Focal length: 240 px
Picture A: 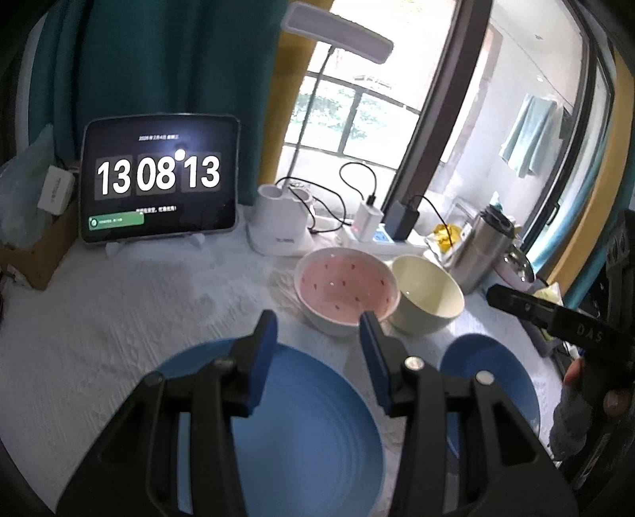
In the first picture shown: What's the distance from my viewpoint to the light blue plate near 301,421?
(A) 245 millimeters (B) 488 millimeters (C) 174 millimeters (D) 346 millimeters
C
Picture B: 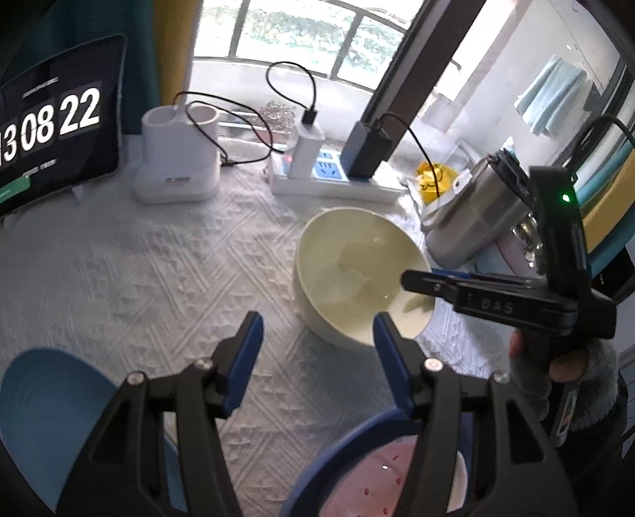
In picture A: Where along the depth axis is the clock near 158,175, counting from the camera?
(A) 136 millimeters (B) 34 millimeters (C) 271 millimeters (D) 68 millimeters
C
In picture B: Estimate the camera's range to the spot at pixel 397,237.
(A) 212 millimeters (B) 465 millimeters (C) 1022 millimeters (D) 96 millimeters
A
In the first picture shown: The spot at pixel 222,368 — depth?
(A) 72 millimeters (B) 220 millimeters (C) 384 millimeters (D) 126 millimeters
A
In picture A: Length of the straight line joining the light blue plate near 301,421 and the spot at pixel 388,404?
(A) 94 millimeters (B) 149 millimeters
B
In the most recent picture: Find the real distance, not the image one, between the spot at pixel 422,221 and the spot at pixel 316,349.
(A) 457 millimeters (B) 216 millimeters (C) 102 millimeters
B
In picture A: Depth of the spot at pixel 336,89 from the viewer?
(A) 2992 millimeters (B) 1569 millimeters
B
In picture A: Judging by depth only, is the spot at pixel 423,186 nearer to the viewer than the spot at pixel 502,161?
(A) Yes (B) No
A
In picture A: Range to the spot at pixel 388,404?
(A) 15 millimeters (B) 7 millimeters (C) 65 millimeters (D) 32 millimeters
C
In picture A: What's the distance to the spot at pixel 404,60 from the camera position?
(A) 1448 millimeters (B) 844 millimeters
A
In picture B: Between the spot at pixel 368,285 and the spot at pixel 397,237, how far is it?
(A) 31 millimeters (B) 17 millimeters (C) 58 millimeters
C
